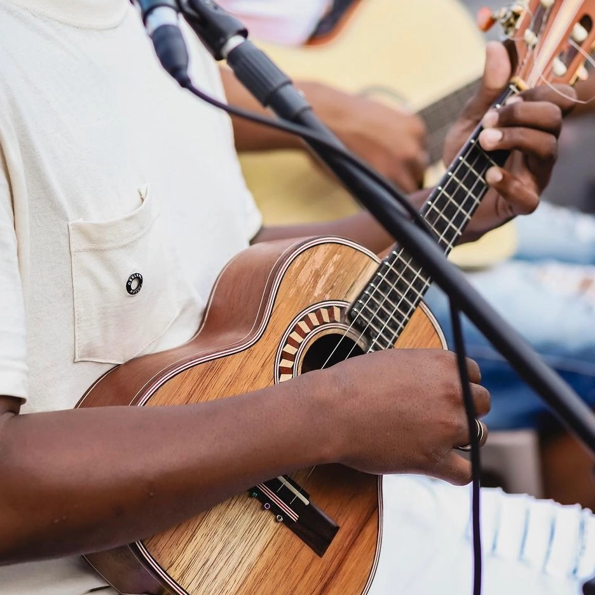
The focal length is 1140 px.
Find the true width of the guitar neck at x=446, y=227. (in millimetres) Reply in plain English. Probably around 41 millimetres.
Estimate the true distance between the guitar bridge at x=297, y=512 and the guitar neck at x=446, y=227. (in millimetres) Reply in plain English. roughly 263 millimetres
